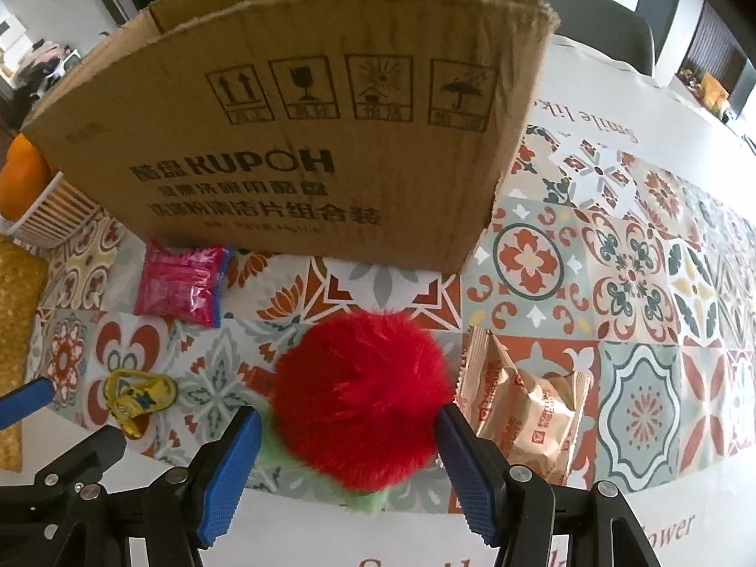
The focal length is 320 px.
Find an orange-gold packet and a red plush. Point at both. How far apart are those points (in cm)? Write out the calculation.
Orange-gold packet: at (531, 415), depth ≈ 12.4 cm
Red plush: at (357, 396), depth ≈ 10.5 cm
Difference in the image plane ≈ 8.1 cm
Depth difference = 12.4 - 10.5 = 1.9 cm
Distance = √(difference in the image plane² + depth difference²) = √(8.1² + 1.9²) = 8.3 cm
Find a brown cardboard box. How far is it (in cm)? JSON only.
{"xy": [340, 110], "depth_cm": 8.0}
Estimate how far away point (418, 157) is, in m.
0.093
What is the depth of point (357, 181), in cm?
11.3
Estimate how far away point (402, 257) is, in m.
0.169
